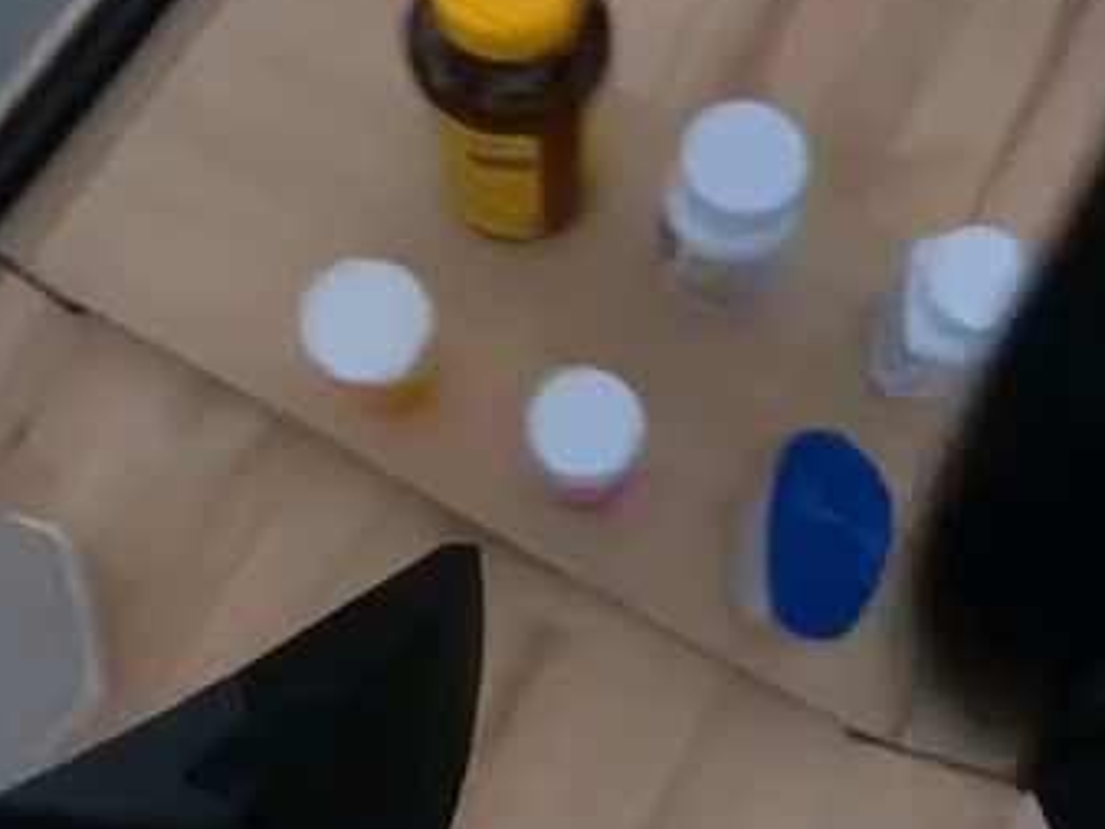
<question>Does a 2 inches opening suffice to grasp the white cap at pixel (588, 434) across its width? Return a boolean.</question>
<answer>True</answer>
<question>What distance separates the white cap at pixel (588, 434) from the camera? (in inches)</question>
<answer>14.0</answer>
